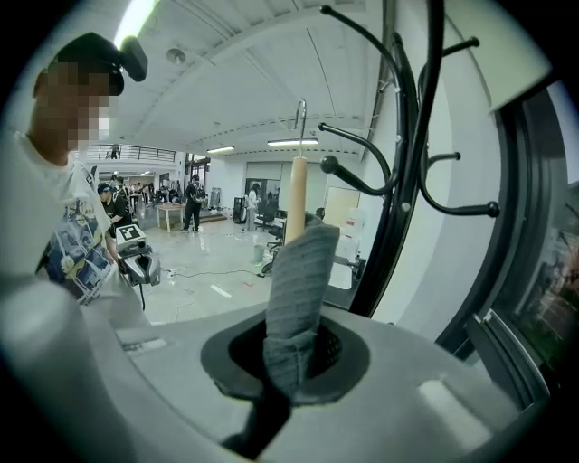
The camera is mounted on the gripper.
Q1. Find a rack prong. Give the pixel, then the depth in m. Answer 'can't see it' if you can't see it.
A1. <330, 166>, 0.13 m

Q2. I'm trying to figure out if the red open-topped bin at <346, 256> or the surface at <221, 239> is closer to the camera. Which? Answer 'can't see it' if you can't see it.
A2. can't see it

